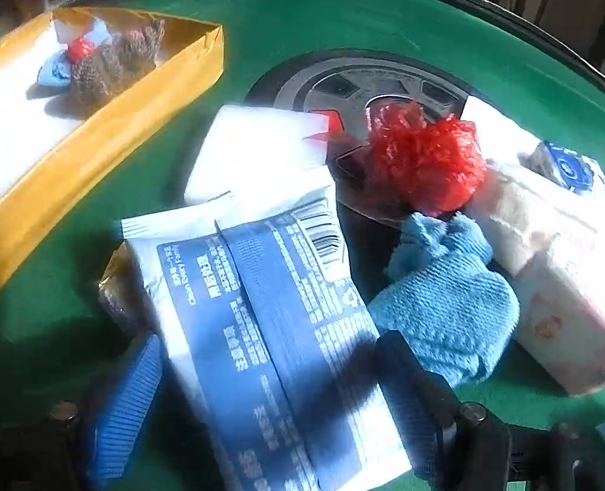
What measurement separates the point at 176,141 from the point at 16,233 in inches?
4.43

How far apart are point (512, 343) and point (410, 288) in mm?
81

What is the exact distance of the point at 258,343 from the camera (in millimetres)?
111

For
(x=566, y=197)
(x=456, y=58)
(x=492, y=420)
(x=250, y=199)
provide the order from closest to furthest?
(x=492, y=420) → (x=250, y=199) → (x=566, y=197) → (x=456, y=58)

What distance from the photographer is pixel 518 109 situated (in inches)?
11.56

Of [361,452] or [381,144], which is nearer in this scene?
[361,452]

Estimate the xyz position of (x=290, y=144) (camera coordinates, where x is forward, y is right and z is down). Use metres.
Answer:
(0.197, -0.006, -0.055)

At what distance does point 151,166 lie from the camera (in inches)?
7.89

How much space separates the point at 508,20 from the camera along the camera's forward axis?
44.1 cm

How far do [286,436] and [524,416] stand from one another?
12.3 centimetres

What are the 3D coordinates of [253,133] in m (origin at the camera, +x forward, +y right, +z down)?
(0.201, -0.027, -0.063)

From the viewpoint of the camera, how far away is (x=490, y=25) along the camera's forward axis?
1.428 ft

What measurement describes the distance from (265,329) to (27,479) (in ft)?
0.267

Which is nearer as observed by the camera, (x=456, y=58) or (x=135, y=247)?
(x=135, y=247)

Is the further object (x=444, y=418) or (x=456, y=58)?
(x=456, y=58)

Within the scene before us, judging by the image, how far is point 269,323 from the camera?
0.374 feet

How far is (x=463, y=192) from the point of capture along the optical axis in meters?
0.160

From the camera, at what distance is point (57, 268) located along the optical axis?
0.515 feet

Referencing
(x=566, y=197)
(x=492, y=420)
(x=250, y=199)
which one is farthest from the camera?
(x=566, y=197)

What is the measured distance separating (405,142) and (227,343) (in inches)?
5.05

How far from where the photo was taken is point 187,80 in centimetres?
21.0

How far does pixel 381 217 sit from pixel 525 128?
204 millimetres

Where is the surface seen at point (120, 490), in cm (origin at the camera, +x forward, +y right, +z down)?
(10.9, -6.9, 9.8)
